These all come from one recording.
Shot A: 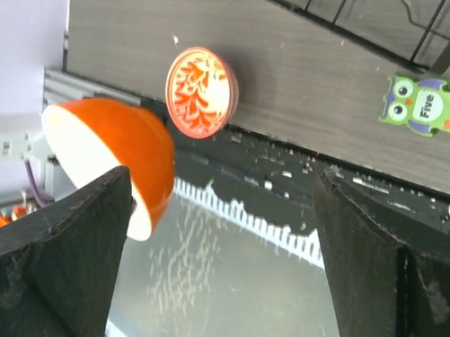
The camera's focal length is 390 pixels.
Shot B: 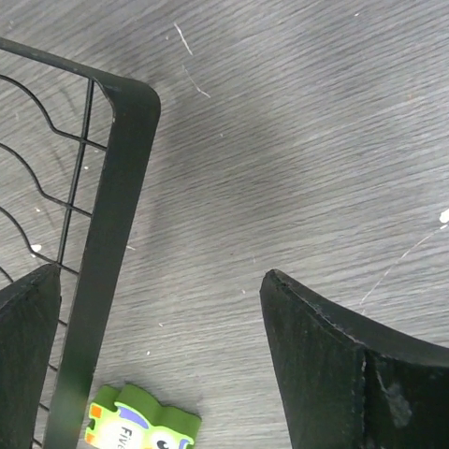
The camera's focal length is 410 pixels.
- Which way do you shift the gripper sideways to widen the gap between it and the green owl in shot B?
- right
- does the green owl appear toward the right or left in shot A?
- right
